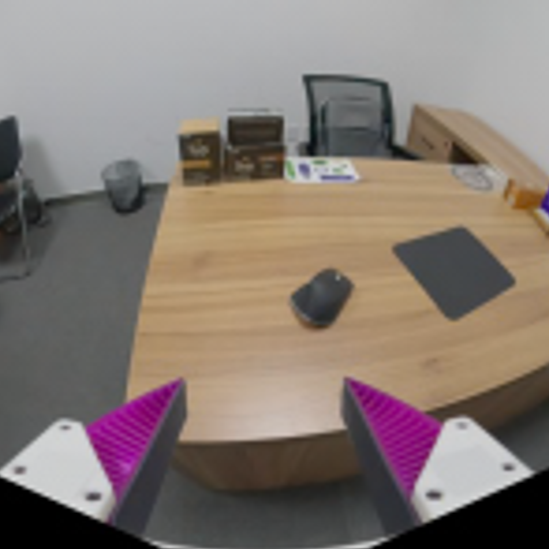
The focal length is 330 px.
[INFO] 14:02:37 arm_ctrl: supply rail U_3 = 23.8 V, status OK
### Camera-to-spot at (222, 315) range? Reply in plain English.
The range from the camera to the spot at (222, 315) is 51.4 cm.

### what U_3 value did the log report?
The log reported U_3 as 23.8 V.

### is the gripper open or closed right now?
The gripper is open.

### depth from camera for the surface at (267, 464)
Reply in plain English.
The depth at the surface at (267, 464) is 55.7 cm.

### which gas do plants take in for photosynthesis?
Carbon dioxide

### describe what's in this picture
A gripper with magenta ribbed fingers faces a wooden desk holding a black computer mouse, a dark square pad and some boxes, with office chairs and a waste bin around it.

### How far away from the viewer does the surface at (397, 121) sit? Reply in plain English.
The z-distance from the camera to the surface at (397, 121) is 190.3 cm.

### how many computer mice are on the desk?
Just one

